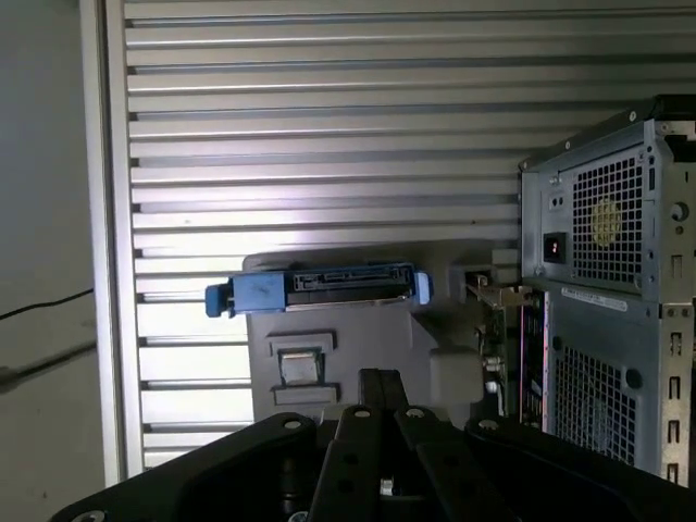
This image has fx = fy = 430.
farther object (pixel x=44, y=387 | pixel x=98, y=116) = pixel x=44, y=387
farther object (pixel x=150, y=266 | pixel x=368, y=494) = pixel x=150, y=266
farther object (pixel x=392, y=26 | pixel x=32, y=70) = pixel x=32, y=70
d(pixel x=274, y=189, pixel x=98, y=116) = 16.3cm
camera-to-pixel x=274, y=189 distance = 37.4cm
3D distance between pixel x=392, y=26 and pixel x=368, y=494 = 38.2cm
